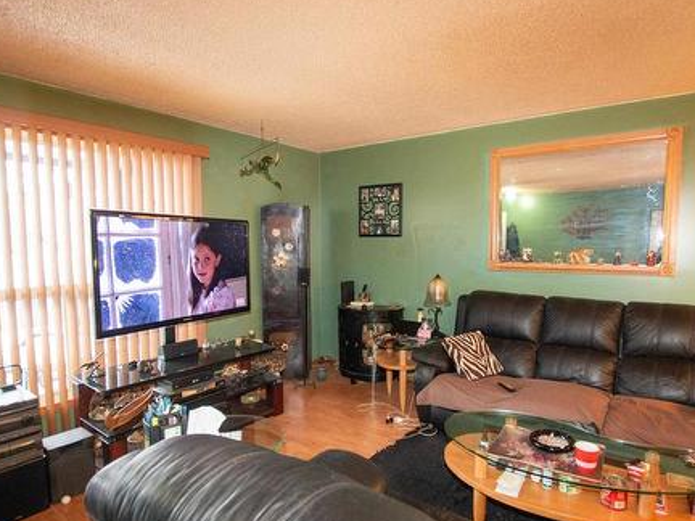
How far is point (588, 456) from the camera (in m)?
1.92
